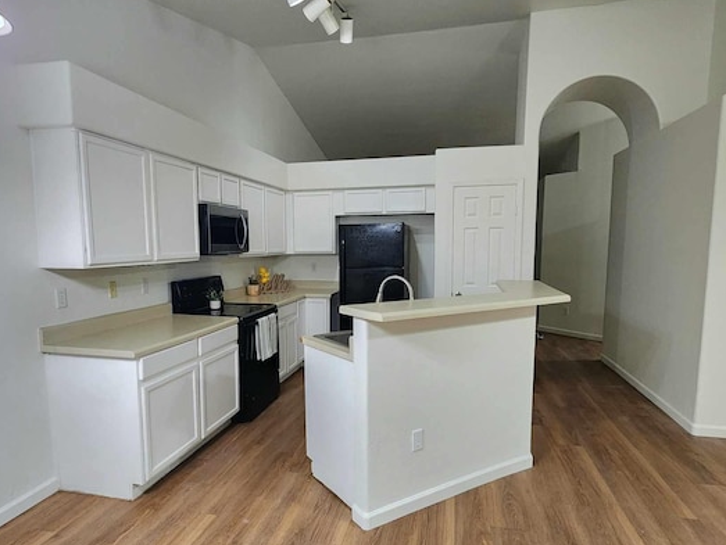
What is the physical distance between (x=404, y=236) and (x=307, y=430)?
9.22ft

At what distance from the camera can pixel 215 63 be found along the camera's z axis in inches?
159

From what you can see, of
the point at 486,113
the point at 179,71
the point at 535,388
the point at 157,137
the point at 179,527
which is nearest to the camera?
the point at 179,527

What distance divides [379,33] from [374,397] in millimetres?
3731

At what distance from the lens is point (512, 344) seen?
8.45 feet

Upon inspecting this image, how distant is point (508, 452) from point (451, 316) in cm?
102

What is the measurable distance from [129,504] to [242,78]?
3.95 m

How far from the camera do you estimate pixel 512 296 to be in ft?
8.09

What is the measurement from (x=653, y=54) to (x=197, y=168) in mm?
3990

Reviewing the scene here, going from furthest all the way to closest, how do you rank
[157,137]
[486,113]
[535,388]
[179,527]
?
1. [486,113]
2. [535,388]
3. [157,137]
4. [179,527]

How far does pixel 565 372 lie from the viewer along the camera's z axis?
481cm

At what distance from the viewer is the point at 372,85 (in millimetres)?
5406

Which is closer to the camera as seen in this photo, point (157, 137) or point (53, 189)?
point (53, 189)

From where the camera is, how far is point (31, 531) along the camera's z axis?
205cm

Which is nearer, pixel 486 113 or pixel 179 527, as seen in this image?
pixel 179 527

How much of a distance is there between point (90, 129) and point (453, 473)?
9.02 ft

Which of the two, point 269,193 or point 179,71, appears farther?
point 269,193

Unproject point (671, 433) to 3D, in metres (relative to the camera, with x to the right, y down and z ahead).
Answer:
(2.31, 1.22, 3.26)

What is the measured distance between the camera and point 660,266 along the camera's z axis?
3.85m

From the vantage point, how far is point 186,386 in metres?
2.63

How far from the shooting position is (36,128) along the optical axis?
228 centimetres

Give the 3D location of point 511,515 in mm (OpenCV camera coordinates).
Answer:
(778, 1277, 2225)

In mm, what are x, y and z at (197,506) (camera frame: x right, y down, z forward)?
(-910, 1293, 2277)
